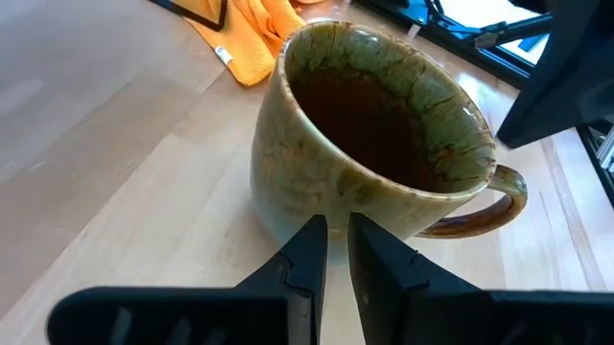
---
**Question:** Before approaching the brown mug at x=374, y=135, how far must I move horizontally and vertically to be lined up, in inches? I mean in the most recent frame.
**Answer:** 1.1 to the right, 0.5 up

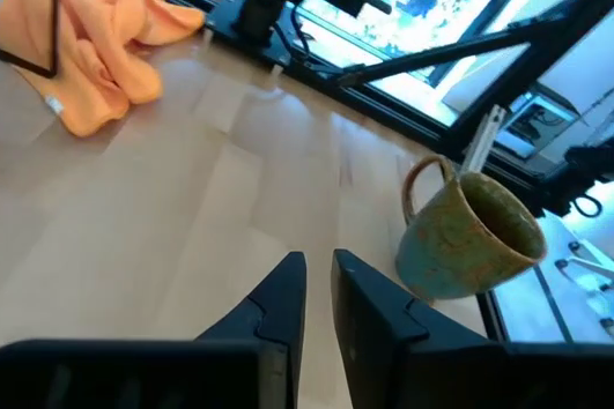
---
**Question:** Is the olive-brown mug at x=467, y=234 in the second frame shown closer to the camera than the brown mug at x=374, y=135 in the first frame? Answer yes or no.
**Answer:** no

